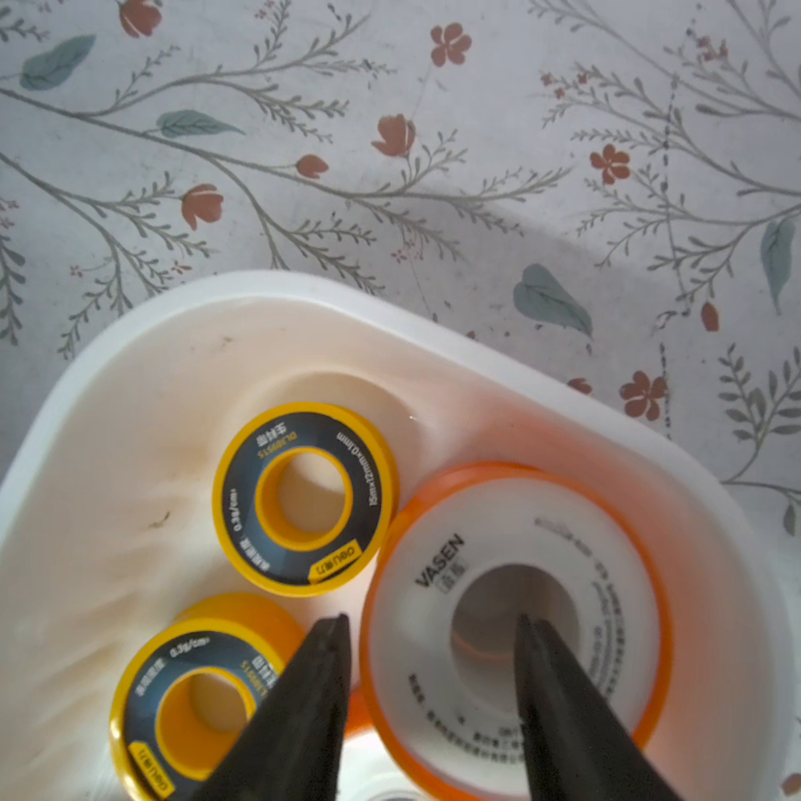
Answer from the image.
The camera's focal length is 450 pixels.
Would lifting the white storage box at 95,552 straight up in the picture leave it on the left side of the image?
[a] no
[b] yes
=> b
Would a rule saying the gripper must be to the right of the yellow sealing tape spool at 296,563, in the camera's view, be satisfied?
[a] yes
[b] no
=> a
